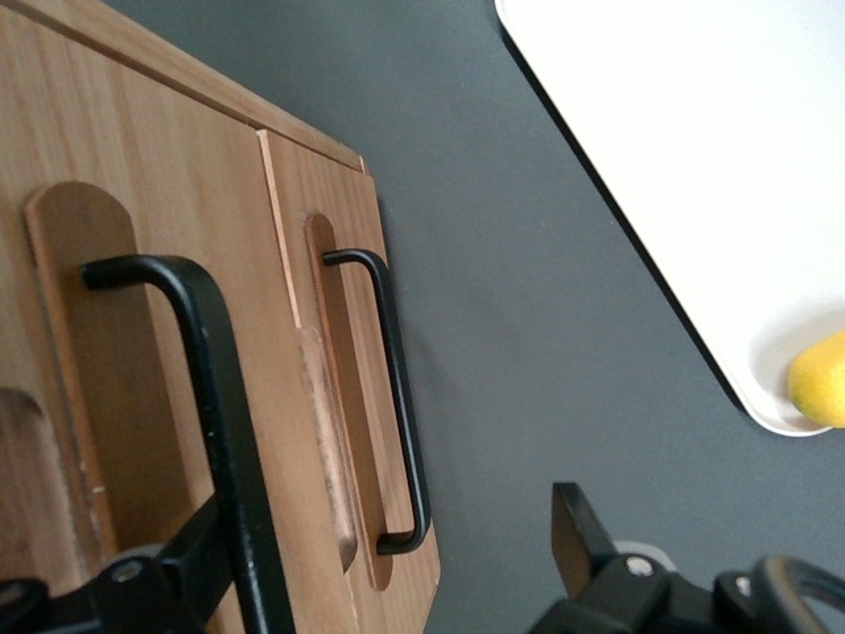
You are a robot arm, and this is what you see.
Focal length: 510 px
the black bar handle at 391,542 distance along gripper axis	11.5 cm
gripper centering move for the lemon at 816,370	24.5 cm right / 0.1 cm up
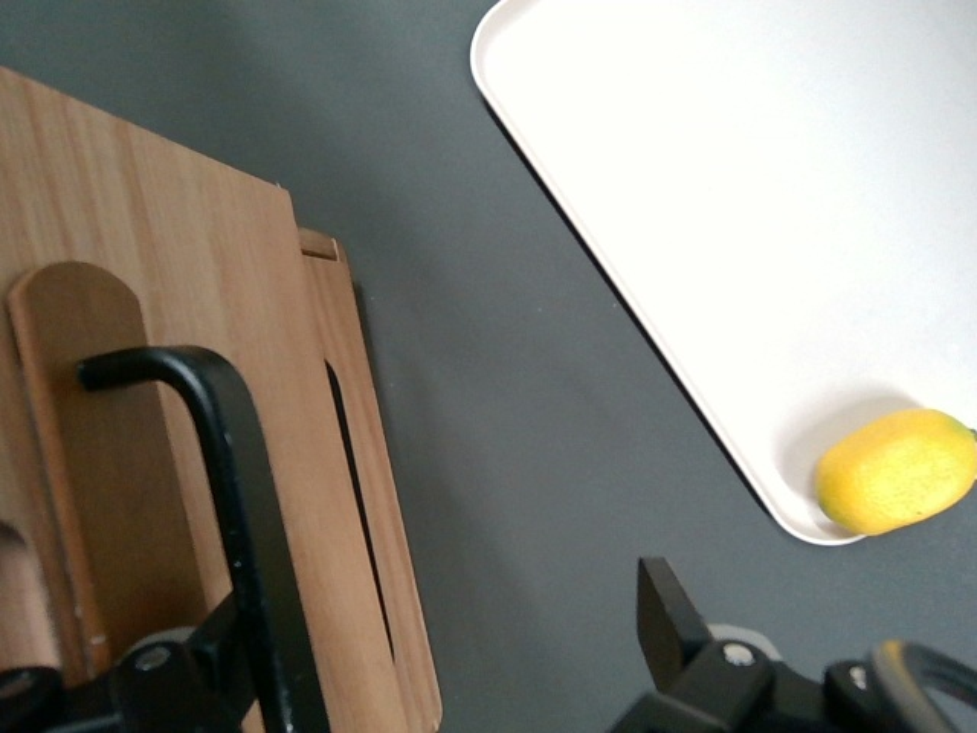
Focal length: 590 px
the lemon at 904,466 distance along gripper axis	14.0 cm
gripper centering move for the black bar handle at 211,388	4.7 cm left / 5.4 cm up
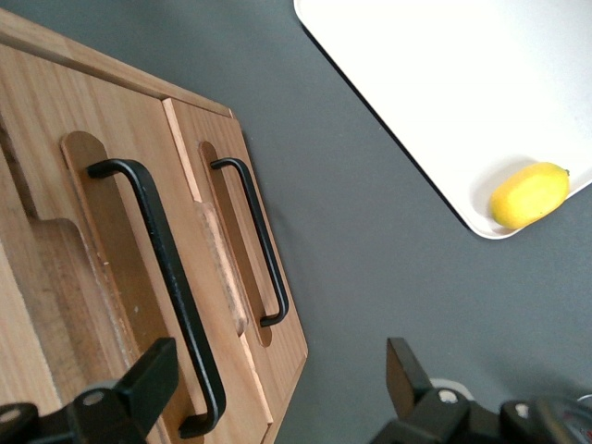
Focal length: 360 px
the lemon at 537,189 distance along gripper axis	21.2 cm
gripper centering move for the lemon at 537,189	24.8 cm right / 6.0 cm up
